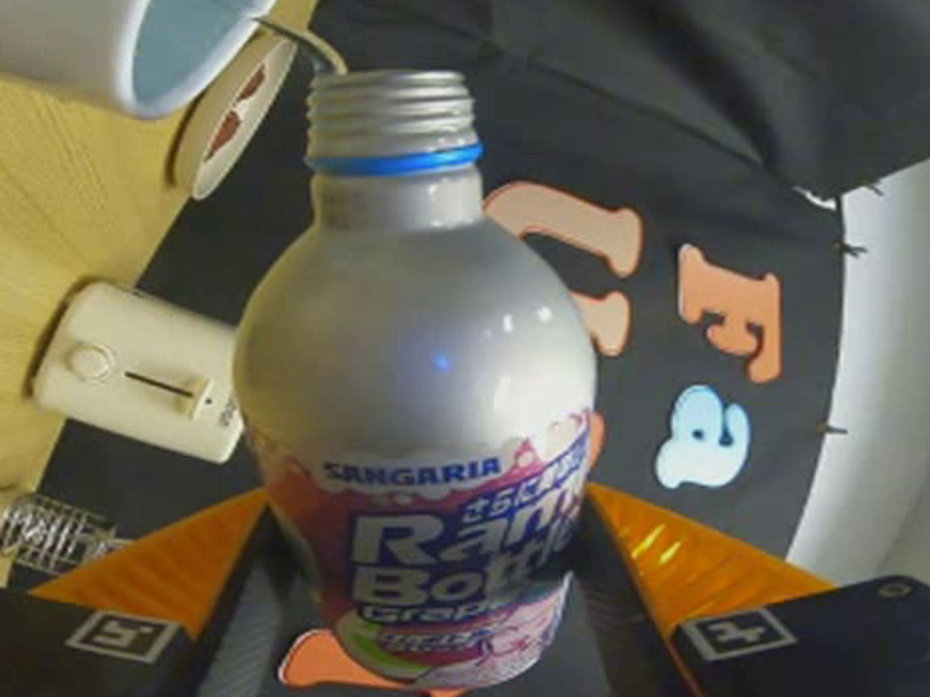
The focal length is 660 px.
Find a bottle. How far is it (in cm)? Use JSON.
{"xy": [410, 330], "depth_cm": 9.2}
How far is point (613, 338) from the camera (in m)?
0.950
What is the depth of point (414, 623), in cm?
10.9
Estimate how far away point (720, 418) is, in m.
0.969
